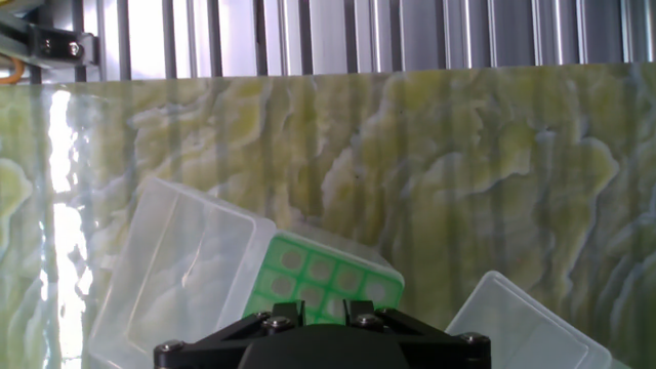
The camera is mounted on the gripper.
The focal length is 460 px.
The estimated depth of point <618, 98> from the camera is 404 millimeters.
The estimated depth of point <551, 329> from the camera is 400 millimeters.
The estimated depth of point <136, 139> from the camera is 402 millimeters.
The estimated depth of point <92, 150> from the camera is 402 millimeters.
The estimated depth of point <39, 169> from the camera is 402 millimeters.
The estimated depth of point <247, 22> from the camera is 406 millimeters.
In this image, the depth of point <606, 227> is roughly 403 millimeters.
